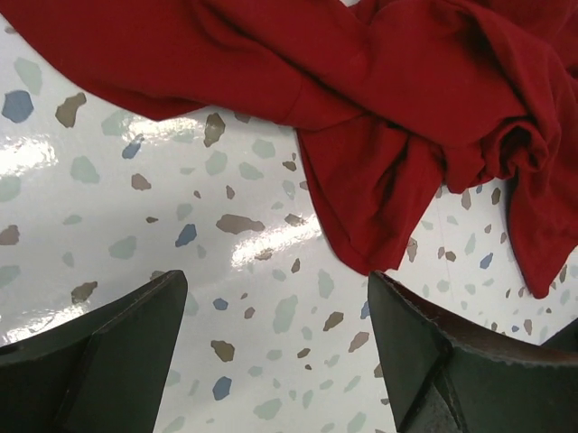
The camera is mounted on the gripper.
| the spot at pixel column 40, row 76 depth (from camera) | 0.172 m |
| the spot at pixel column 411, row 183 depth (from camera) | 0.235 m |
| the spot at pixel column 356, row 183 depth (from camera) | 0.229 m |
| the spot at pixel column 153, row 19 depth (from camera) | 0.182 m |
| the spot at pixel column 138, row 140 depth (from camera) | 0.194 m |
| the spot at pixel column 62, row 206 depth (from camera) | 0.182 m |
